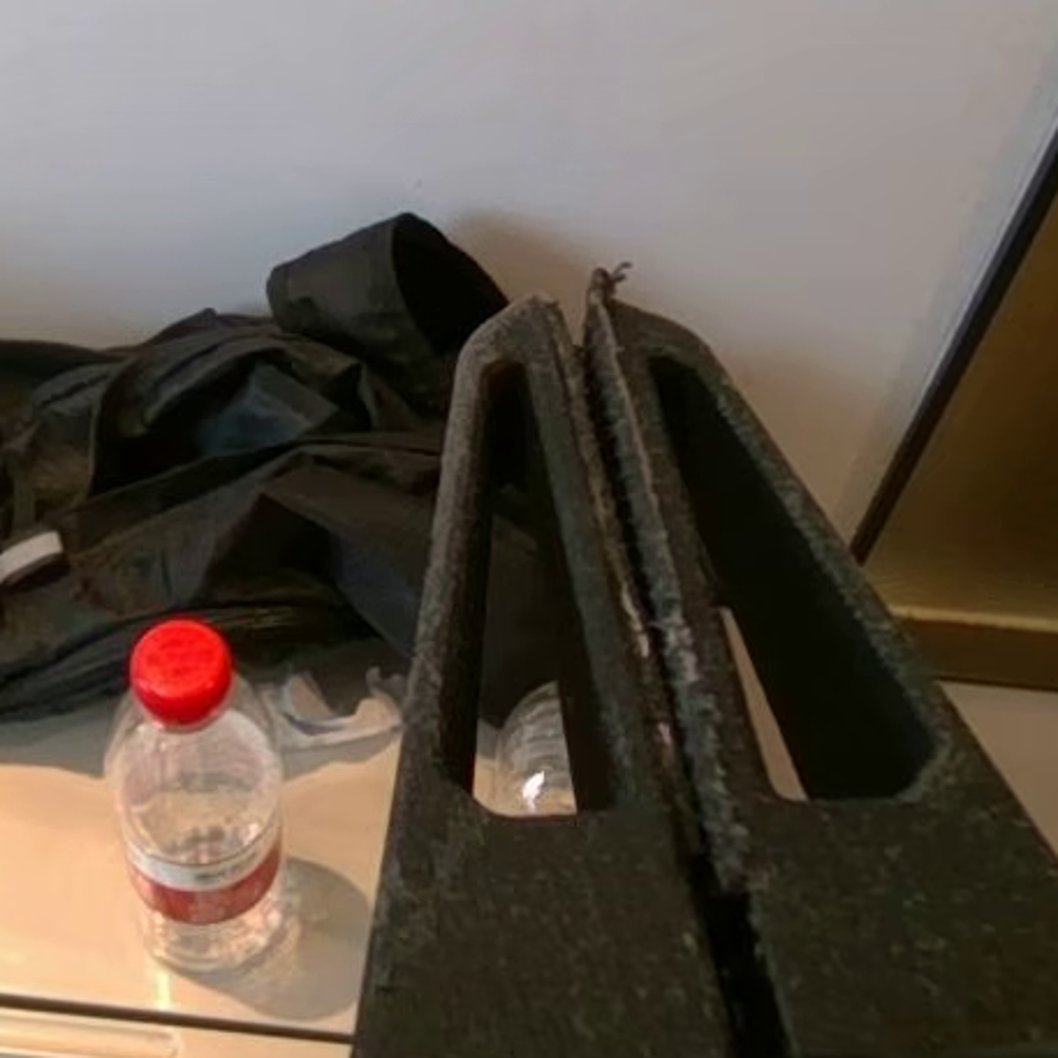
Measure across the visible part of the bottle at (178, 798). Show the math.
Physical size ≈ 6.1 cm
Edges: (117, 812), (280, 775)
Size in the image = sqrt((280 - 117)^2 + (812 - 775)^2) = 167 px
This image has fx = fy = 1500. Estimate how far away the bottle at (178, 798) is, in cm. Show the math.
Depth = focal length * physical size / size in the image = 1500 * 6.1 / 167 = 54.8 cm
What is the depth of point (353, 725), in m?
0.750
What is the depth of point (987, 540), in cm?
103.8
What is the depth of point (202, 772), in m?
0.538
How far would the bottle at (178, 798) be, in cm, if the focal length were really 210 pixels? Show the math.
Depth = focal length * physical size / size in the image = 210 * 6.1 / 167 = 7.7 cm
